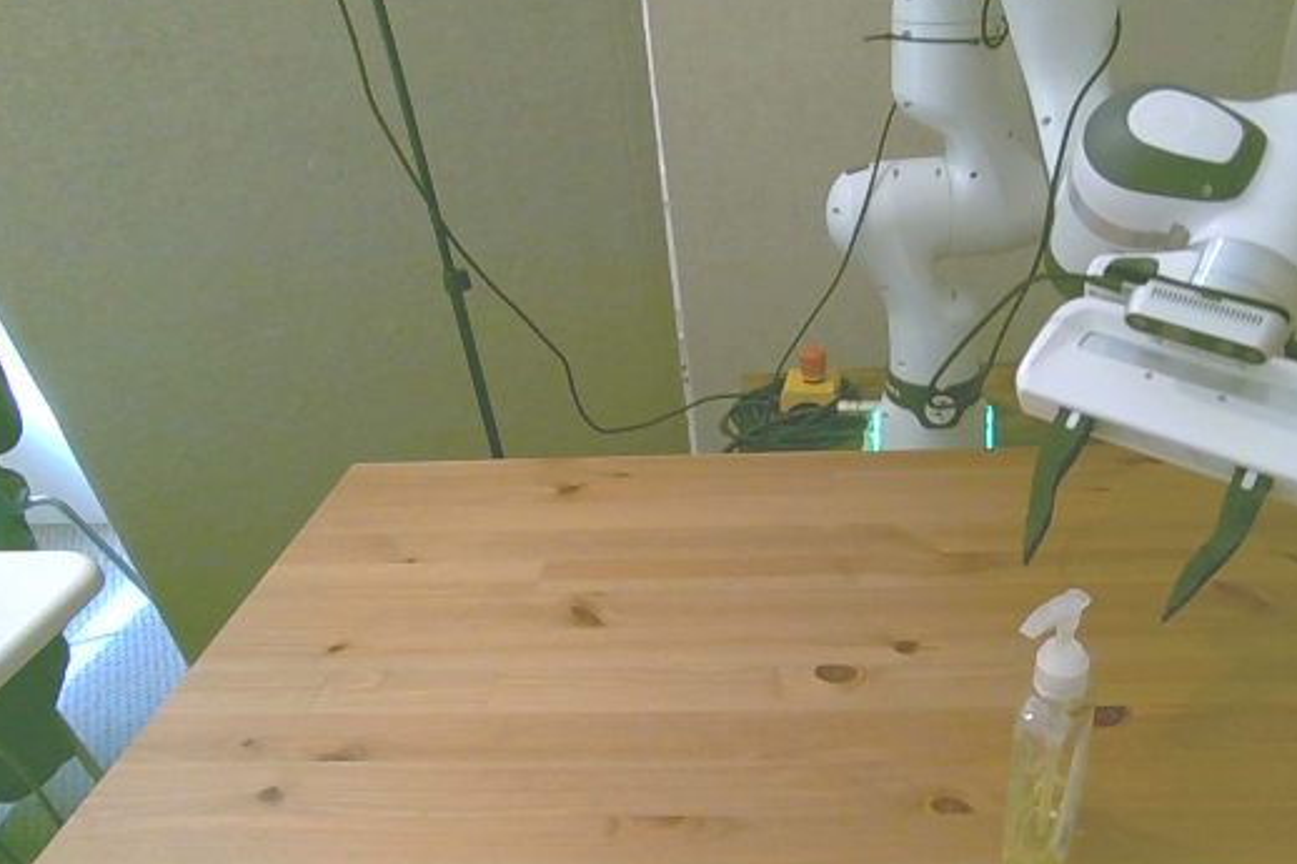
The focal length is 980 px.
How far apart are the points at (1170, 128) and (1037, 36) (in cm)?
18.8
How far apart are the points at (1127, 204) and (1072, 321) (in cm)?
7.9
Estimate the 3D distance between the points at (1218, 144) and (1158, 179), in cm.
3.9
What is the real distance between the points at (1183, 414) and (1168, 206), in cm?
13.3
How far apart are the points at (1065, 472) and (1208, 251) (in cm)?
16.1
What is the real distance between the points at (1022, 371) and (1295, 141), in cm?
21.6
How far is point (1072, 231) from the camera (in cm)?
67.8
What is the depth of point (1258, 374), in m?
0.58
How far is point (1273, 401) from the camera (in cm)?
57.4
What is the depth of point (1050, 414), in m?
0.64
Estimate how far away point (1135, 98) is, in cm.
61.4
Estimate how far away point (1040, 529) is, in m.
0.59
